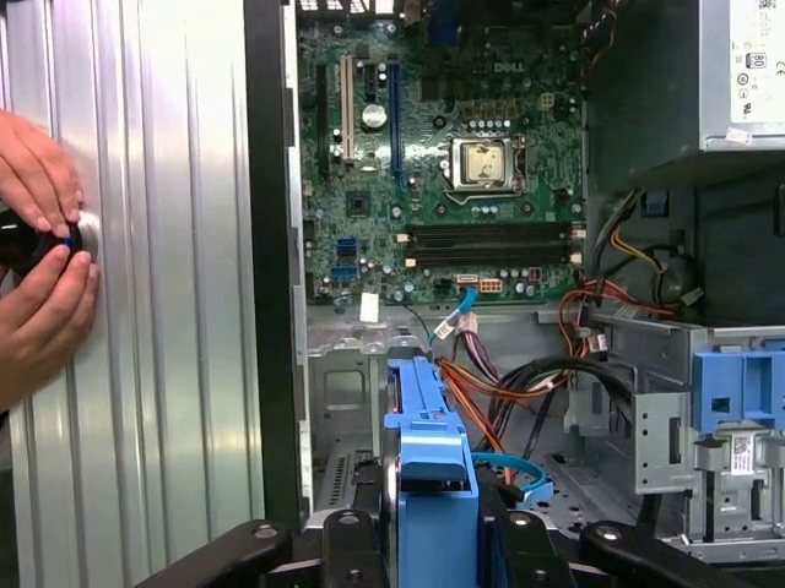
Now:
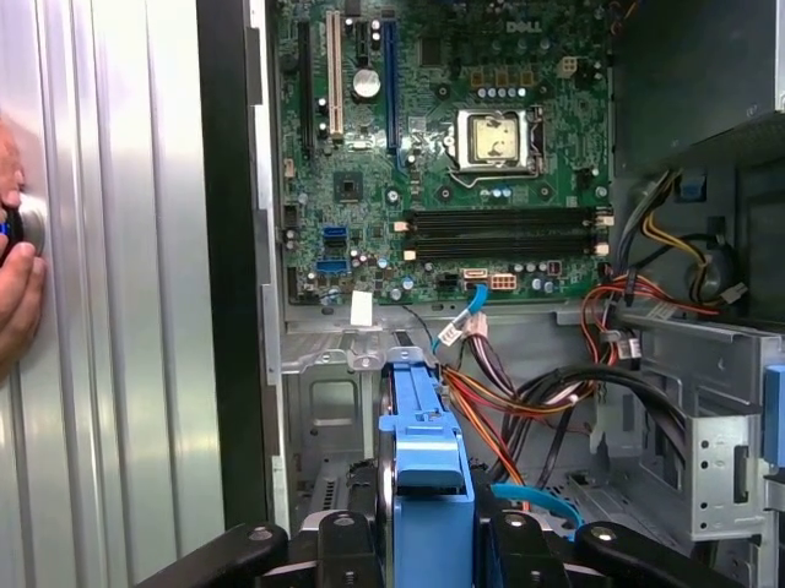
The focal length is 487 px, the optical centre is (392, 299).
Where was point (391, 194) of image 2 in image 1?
[395, 210]
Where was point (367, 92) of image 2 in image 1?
[374, 123]
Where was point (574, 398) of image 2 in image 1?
[550, 385]
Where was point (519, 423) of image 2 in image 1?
[503, 405]
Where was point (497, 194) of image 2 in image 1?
[485, 210]
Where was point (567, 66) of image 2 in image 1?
[545, 102]
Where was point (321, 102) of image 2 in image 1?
[336, 132]
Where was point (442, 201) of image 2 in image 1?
[438, 216]
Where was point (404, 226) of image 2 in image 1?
[405, 237]
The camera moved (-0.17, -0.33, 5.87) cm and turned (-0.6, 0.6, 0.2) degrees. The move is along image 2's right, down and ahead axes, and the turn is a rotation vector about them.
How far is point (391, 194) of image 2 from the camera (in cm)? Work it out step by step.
Match in image 1: (395, 210)
Lens distortion: small
Corrected for the turn = (395, 210) rotated by (0.6, -0.6, -0.2) degrees = (390, 205)
Parallax in y = 205 - 194 = 11 px
Pixels from centre = 205 - 299 = -94 px
Depth = (focal length × move down - pixels from centre × move ahead) / parallax = (487 × (-0.33) - (-94) × 5.87) / 11 = (-160.71 - (-551.78)) / 11 = 391.07 / 11 = 35.6 cm
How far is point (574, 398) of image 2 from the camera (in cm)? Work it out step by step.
Match in image 1: (550, 385)
Lens distortion: small
Corrected for the turn = (550, 385) rotated by (0.6, -0.6, -0.2) degrees = (544, 379)
Parallax in x = 544 - 574 = -30 px
Pixels from centre = 544 - 392 = 152 px
Depth = (focal length × move right - pixels from centre × move ahead) / parallax = (487 × (-0.17) - 152 × 5.87) / (-30) = (-82.79 - 892.24) / (-30) = -975.03 / (-30) = 32.5 cm
